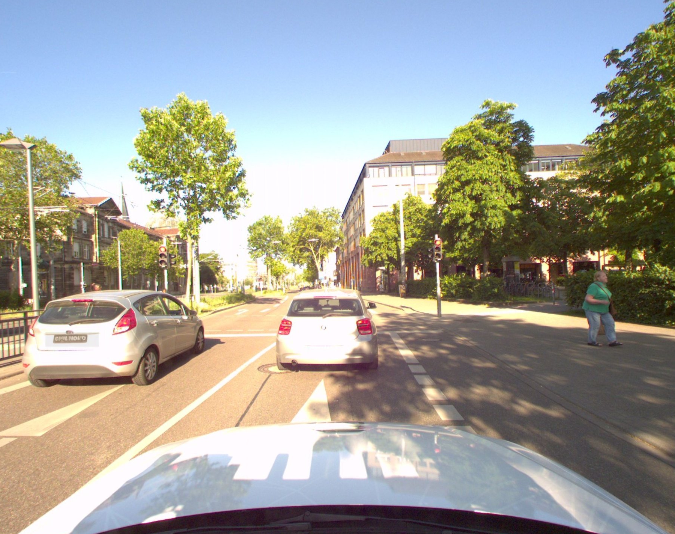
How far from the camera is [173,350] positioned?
649cm

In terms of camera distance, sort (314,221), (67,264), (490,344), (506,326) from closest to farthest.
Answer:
(490,344)
(506,326)
(67,264)
(314,221)

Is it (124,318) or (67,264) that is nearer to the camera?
(124,318)

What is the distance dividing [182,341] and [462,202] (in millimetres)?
18543

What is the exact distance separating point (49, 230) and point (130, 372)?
39.8 metres

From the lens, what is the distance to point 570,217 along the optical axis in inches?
1209

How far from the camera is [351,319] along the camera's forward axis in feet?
19.3

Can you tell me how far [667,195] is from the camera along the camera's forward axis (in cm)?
1172

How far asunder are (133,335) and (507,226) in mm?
19404

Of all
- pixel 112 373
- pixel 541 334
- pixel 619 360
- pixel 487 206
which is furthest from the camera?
pixel 487 206

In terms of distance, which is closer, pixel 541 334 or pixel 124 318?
pixel 124 318

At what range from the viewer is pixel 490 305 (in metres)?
19.2

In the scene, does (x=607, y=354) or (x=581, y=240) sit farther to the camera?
(x=581, y=240)

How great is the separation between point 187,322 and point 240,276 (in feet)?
108

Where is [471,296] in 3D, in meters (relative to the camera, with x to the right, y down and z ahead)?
(8.48, 1.91, 23.31)

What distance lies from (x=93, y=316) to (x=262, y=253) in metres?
59.9

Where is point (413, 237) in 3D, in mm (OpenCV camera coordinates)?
(8050, -3087, 39196)

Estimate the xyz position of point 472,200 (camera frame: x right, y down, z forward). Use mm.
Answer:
(7861, -3801, 21654)

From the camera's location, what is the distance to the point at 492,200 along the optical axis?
2078 cm

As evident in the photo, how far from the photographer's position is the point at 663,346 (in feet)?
24.0

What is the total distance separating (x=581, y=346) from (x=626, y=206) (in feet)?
19.6

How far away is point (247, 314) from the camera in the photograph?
18321 mm

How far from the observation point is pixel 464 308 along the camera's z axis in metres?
18.6
